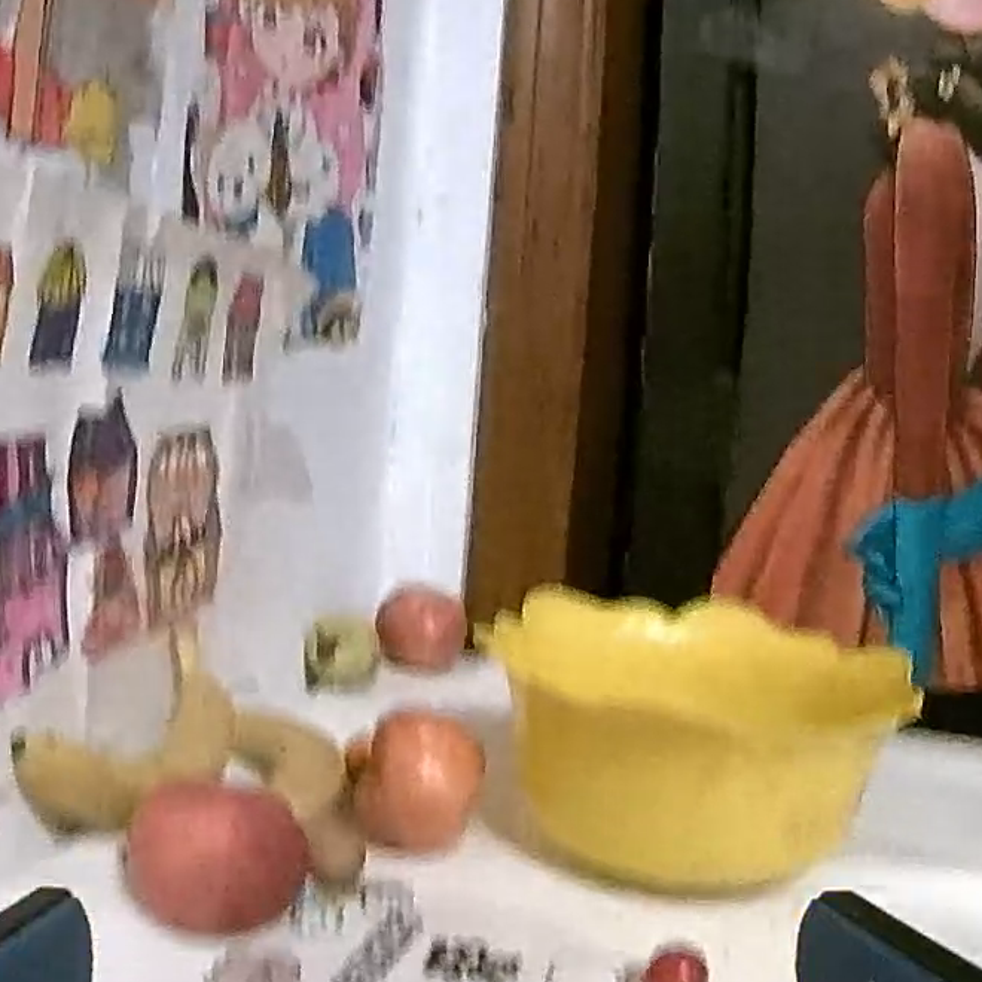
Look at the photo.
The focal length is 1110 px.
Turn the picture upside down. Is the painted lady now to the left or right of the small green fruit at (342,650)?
Left
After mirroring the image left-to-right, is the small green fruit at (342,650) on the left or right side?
Right
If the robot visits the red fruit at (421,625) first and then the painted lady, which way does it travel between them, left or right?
Right
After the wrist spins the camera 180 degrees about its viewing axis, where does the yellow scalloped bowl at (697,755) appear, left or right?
Left
